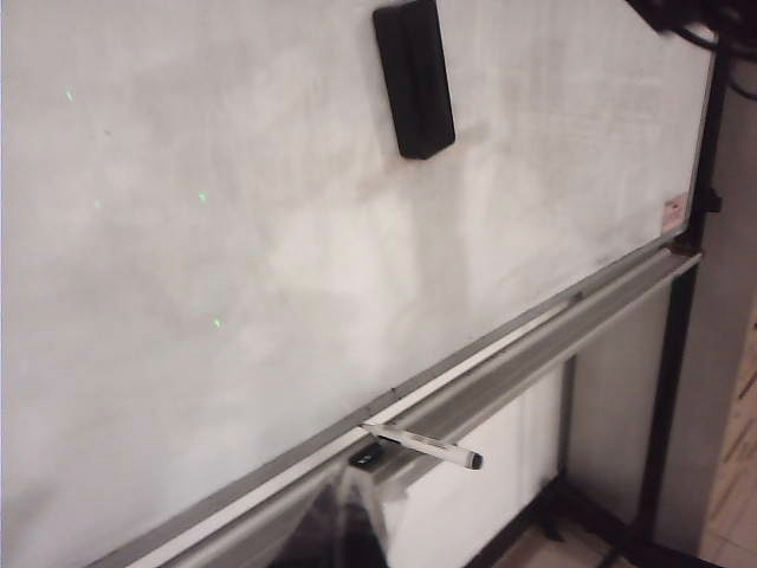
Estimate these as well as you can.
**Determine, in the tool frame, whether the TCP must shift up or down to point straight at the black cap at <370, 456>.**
down

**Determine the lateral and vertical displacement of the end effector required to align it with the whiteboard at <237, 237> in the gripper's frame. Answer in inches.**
4.1 in left / 3.2 in down

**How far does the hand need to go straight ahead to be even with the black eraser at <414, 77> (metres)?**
0.409 m

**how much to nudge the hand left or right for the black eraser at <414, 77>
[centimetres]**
2.7 cm right

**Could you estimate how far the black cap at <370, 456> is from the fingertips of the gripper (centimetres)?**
44.9 cm

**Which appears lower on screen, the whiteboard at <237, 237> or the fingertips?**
the fingertips

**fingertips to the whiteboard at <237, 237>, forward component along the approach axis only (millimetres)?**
297 mm

